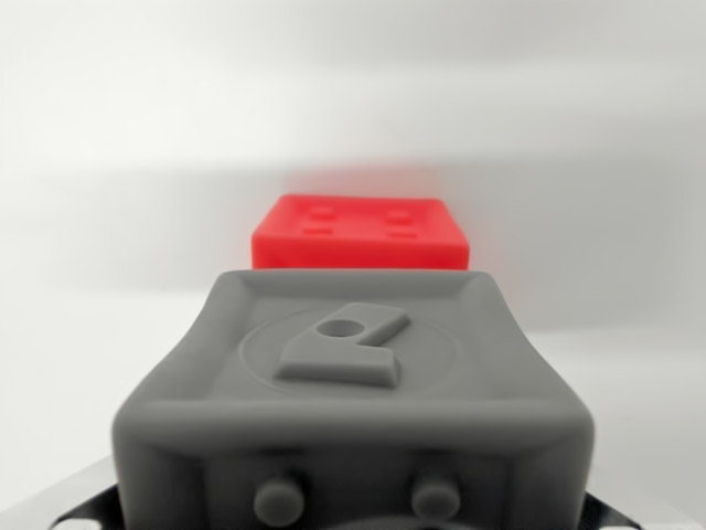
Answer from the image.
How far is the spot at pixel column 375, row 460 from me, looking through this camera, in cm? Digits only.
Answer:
7
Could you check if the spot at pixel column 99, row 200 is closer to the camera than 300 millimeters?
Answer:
yep
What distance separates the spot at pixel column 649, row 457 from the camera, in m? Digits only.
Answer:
0.21
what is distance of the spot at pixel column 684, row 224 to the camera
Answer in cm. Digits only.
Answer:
19
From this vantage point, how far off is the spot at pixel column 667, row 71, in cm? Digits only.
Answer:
17
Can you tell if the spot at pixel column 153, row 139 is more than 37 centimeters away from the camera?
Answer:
nope
